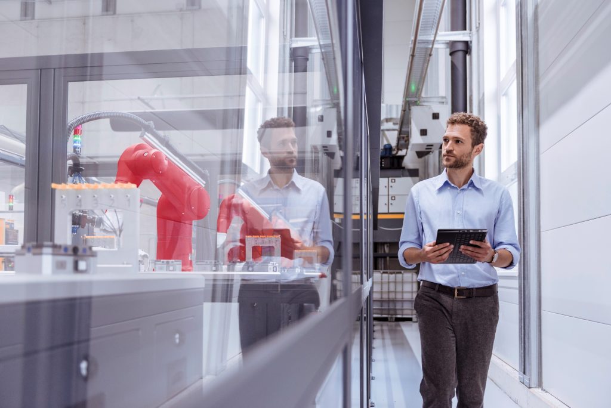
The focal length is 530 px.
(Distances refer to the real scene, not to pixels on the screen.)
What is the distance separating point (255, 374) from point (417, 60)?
5.79m

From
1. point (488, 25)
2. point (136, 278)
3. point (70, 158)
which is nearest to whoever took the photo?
point (136, 278)

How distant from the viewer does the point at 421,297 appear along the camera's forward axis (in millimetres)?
2281

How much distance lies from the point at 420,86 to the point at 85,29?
6517 mm

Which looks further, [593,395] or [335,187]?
[593,395]

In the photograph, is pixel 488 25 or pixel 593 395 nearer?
pixel 593 395

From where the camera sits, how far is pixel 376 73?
1993mm

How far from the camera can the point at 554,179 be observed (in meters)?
3.10

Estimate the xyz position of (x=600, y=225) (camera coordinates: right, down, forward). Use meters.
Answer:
(1.39, 0.10, 2.48)

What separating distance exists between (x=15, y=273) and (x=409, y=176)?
9.81m

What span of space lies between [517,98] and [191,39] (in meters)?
3.57

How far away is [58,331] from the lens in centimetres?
24

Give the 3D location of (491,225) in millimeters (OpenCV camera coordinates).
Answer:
(814, 95, 2301)

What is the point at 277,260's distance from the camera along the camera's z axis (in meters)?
0.62

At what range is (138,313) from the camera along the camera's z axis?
268mm

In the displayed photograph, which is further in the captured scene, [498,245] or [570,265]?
[570,265]

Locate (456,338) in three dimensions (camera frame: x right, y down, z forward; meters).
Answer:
(0.63, 0.56, 2.20)

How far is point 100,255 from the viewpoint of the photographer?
0.98 feet

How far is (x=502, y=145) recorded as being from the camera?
5195 mm

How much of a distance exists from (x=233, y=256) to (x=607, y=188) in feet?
7.76

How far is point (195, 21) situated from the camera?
1.76 feet

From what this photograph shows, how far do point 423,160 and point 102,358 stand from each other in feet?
32.2

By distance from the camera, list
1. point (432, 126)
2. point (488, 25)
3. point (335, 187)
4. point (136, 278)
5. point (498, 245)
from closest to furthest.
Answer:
point (136, 278) < point (335, 187) < point (498, 245) < point (488, 25) < point (432, 126)
